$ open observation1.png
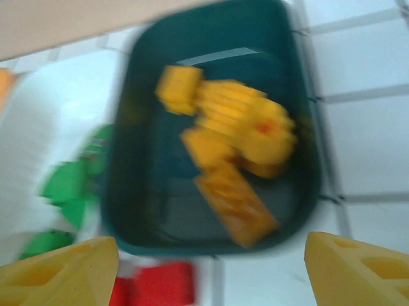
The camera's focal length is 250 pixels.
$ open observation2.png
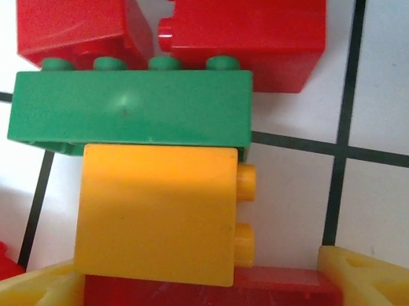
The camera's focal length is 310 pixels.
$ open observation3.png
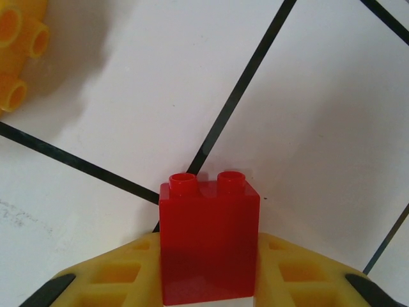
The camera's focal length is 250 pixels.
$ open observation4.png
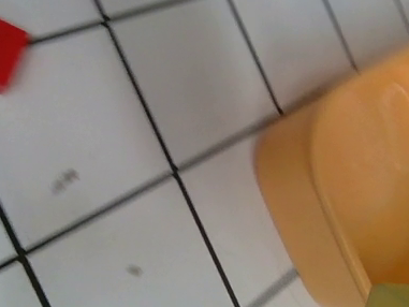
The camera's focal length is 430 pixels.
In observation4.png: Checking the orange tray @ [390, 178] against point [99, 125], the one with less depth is point [99, 125].
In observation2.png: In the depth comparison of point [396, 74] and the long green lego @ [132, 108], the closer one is the long green lego @ [132, 108].
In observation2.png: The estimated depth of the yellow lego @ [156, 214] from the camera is 7.3 centimetres.
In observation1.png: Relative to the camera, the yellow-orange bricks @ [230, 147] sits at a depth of 21.3 centimetres.
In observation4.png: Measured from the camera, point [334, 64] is 35.7 centimetres away.
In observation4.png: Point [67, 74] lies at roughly 22.8 centimetres from the camera.
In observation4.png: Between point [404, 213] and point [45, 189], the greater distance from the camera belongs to point [404, 213].
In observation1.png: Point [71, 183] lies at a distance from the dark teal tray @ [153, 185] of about 7.4 centimetres.
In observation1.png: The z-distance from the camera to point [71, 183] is 22.6 centimetres.
